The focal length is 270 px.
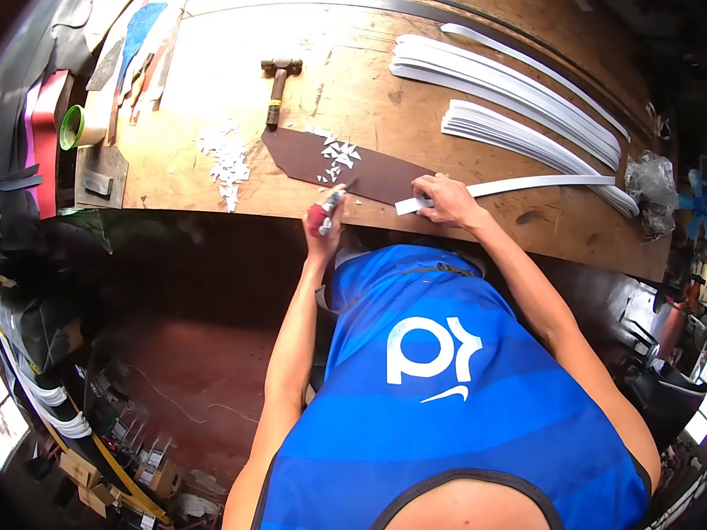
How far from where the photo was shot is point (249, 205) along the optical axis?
0.546m

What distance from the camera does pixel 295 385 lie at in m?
0.369

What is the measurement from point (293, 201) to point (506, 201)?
0.482 m

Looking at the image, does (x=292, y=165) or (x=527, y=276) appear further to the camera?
(x=292, y=165)

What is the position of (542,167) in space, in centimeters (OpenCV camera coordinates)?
(46.8, -24.5, 52.5)

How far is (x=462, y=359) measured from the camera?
0.250 metres

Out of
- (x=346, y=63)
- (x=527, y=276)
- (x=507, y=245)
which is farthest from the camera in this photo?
(x=346, y=63)

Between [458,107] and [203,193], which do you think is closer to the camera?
[458,107]

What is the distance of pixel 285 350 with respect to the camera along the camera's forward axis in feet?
1.323

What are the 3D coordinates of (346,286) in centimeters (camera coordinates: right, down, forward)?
(-1.3, 3.8, 48.8)

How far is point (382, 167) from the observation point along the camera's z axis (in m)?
0.525

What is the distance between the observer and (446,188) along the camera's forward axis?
1.441 feet

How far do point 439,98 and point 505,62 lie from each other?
23.1 cm

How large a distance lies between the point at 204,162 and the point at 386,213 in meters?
0.423

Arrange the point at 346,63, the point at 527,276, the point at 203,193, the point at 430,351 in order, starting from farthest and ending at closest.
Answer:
the point at 203,193 → the point at 346,63 → the point at 527,276 → the point at 430,351

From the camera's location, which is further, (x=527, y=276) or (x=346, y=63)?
(x=346, y=63)

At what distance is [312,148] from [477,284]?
40.1cm

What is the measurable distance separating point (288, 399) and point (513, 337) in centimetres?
30.2

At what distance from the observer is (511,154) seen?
1.686ft

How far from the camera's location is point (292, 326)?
16.69 inches

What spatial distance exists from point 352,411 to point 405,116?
1.751 feet

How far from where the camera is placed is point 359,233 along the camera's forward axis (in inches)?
48.64

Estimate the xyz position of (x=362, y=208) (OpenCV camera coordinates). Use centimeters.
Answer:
(1.8, -11.6, 55.5)
